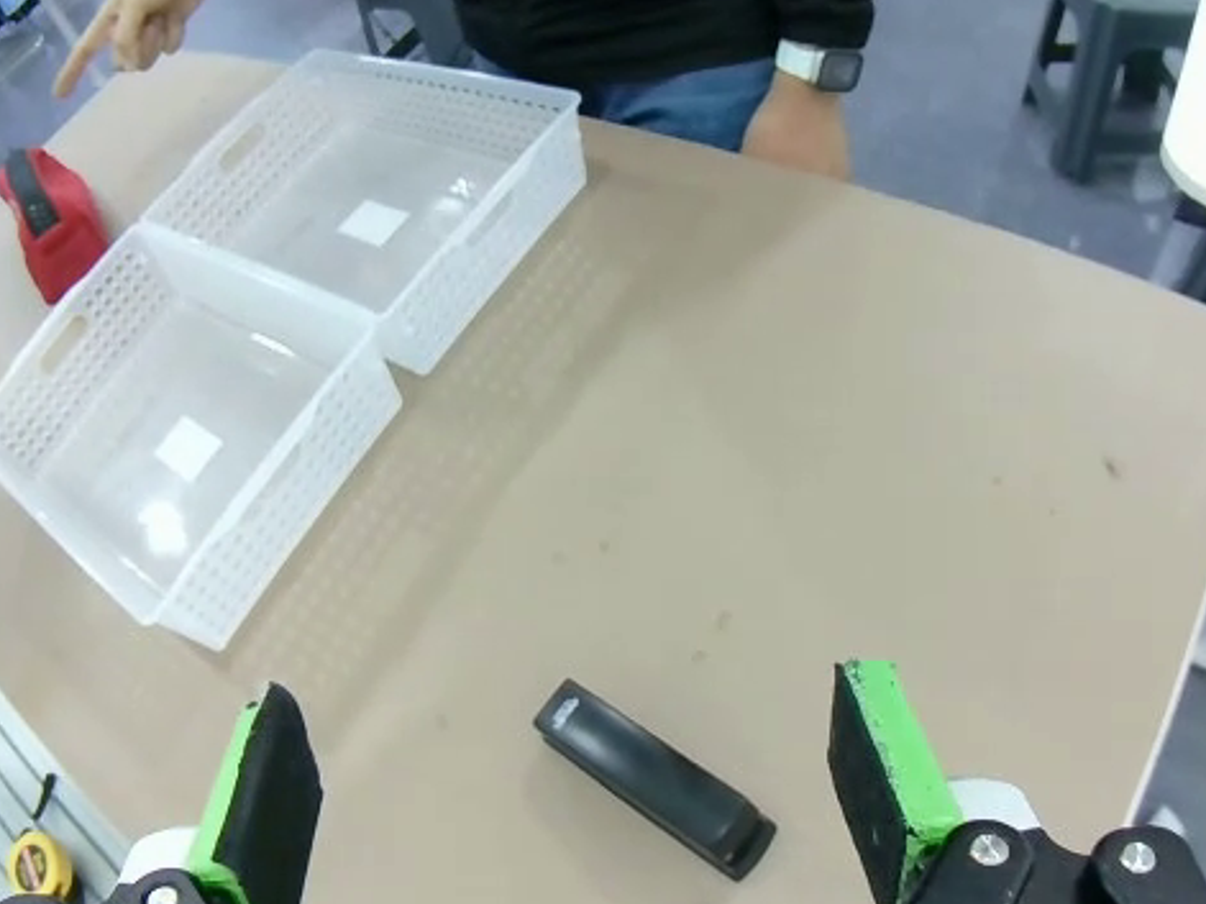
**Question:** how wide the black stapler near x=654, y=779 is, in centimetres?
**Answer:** 3.2 centimetres

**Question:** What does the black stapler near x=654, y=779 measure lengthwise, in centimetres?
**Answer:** 12.1 centimetres

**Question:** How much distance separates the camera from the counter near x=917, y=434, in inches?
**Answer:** 19.4 inches

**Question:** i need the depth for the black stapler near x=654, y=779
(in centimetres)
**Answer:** 38.7 centimetres

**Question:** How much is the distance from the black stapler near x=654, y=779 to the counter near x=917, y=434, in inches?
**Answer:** 9.3 inches

